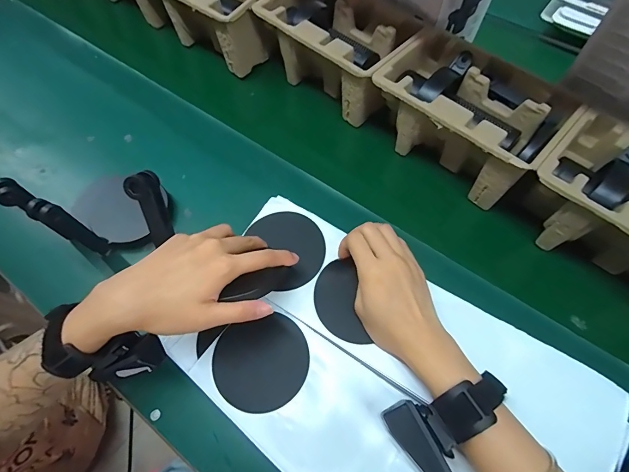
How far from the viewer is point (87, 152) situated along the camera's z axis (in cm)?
52.2

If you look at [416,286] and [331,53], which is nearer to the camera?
[416,286]

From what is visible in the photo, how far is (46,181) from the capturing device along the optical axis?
0.500 metres

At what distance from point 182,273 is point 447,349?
229mm

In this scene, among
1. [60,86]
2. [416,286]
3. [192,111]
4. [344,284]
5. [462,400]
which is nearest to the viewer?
[462,400]

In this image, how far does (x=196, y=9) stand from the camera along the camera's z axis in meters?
0.515

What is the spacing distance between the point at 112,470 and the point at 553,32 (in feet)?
4.817

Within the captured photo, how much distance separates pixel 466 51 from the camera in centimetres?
45.6

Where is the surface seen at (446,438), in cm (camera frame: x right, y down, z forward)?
(10.8, 16.4, 28.3)

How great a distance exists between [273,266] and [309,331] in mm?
86

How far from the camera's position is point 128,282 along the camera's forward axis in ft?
0.905

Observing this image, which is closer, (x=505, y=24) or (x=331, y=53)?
(x=331, y=53)

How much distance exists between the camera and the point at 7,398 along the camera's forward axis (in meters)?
0.290

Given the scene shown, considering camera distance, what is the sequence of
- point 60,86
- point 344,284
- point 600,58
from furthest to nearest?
point 60,86
point 600,58
point 344,284

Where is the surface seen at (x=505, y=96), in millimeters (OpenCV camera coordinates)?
(247, -181, 453)

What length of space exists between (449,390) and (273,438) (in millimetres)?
164

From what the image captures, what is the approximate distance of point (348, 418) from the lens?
0.329 m

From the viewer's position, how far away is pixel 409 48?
466 mm

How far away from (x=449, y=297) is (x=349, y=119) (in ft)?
1.039

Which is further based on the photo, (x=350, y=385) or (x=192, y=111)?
(x=192, y=111)

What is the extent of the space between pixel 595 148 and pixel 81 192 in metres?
0.675

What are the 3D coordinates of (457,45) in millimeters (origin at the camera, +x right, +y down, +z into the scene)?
(192, -255, 469)

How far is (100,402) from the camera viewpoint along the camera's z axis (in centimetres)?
93.2
